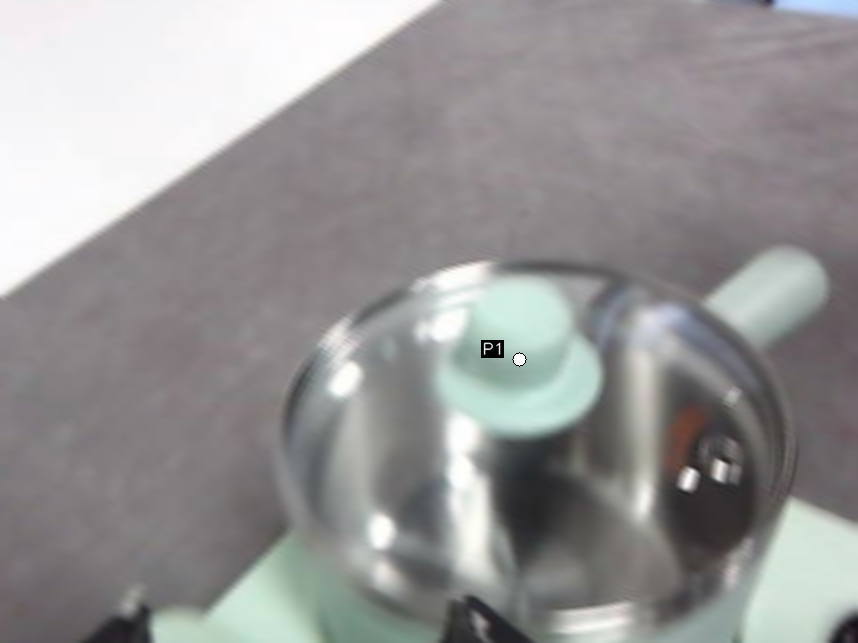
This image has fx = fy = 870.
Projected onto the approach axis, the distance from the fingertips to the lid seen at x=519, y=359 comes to 14 cm.
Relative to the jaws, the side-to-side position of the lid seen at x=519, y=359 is 6 cm to the right.
